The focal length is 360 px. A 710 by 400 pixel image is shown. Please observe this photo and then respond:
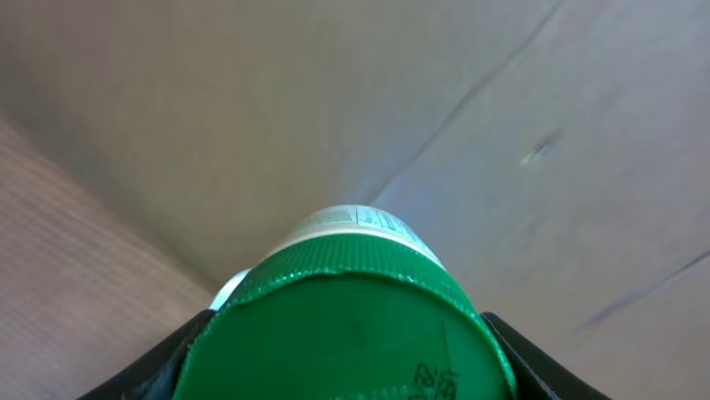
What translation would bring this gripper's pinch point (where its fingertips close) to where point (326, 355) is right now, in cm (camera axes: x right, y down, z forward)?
(-0.4, -0.8, -3.3)

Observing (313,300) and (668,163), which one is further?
(668,163)

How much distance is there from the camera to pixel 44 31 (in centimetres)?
24.9

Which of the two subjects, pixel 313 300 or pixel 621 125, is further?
pixel 621 125

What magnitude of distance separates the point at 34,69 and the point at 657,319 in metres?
0.441

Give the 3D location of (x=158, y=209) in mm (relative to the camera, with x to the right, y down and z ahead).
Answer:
(-145, 8, 268)

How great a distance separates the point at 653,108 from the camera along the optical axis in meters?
0.169

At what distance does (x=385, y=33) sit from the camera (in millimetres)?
190

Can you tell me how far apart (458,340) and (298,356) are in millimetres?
28

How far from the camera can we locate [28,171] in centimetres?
24.7

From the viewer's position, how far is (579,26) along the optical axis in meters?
0.166

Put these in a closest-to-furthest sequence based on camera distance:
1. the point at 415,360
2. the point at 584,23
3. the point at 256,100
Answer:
the point at 415,360 < the point at 584,23 < the point at 256,100

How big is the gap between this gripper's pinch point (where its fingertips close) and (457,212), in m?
0.135

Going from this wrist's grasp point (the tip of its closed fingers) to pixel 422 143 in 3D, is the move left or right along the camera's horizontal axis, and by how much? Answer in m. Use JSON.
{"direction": "right", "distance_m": 0.040}

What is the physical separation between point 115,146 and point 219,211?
9.4cm

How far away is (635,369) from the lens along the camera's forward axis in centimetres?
21.4

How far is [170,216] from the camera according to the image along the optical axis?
26.7 centimetres

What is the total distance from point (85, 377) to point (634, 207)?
0.981 feet

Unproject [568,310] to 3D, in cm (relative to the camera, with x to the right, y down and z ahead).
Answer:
(12.9, 6.7, 21.3)

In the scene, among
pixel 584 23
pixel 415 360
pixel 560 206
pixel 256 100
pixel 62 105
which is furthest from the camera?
pixel 62 105

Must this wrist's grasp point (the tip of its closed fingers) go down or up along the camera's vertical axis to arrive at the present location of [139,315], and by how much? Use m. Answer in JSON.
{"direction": "down", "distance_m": 0.039}

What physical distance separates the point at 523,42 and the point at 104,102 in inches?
10.70

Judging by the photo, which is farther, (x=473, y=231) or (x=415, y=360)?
(x=473, y=231)

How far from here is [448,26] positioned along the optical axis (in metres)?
0.180

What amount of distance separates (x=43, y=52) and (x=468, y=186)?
0.307 m

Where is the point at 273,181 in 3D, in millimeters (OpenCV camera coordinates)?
(-51, -11, 236)

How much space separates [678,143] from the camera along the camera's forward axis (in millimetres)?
171
